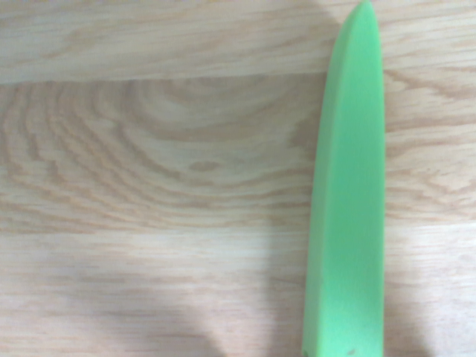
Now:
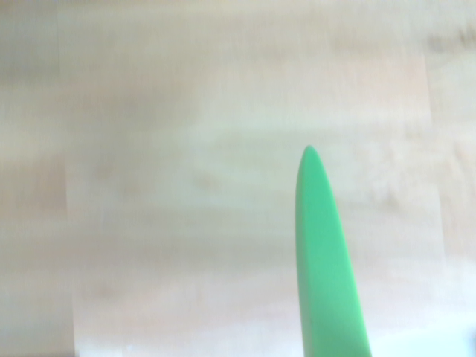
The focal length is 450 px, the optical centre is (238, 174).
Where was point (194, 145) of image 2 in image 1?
out of view
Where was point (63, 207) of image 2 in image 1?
out of view
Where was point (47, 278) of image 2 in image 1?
out of view
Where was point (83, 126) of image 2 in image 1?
out of view
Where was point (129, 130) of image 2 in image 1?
out of view
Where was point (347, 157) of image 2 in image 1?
out of view
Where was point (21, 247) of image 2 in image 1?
out of view
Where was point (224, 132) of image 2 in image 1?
out of view
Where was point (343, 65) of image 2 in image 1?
out of view
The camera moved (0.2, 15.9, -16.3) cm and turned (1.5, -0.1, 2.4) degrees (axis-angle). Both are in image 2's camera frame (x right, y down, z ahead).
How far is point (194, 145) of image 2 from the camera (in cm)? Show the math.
Match in image 1: out of view, so can't triangulate
Depth by eye ~ 31.2 cm
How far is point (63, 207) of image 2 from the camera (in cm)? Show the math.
Match in image 1: out of view, so can't triangulate
Depth by eye ~ 31.0 cm
